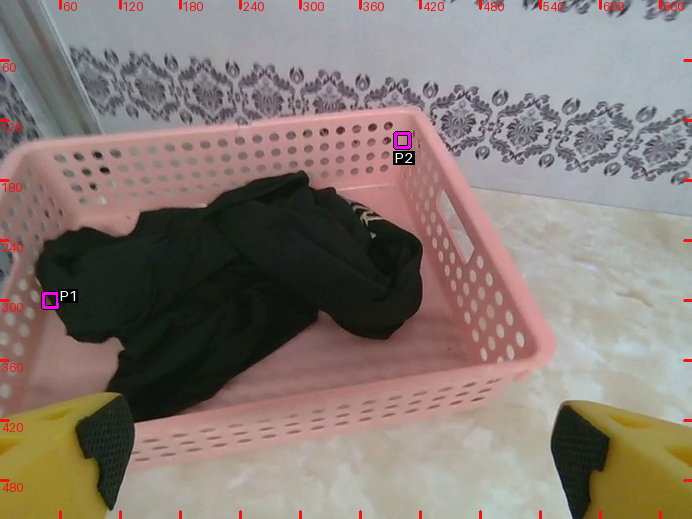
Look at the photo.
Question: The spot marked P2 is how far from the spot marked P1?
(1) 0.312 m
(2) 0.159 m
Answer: 1

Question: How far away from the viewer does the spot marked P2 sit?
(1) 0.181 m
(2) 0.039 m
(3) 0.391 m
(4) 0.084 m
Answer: 3

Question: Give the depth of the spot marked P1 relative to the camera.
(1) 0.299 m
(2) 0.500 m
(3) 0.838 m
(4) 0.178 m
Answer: 1

